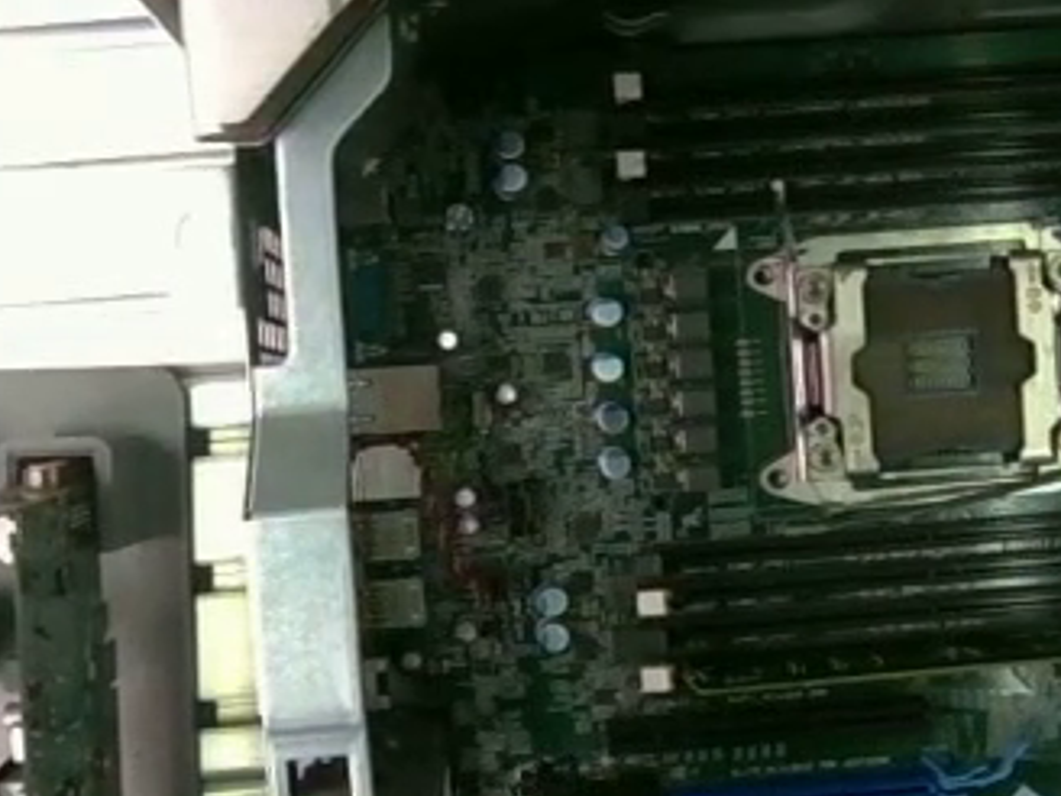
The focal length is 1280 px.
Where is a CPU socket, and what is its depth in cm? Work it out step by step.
Position in the image: (942, 351)
Endpoints: (929, 231), (946, 496)
Size in the image = √((946 − 929)² + (496 − 231)²) = 266 px
True size ≈ 7.3 cm
Distance from the camera = focal length × true size ÷ size in the image = 1280 × 7.3 ÷ 266 = 35.1 cm
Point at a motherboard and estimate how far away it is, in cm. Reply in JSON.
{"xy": [897, 444], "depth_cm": 34.9}
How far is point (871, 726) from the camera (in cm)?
35.0
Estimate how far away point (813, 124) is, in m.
0.35
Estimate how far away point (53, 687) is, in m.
0.30
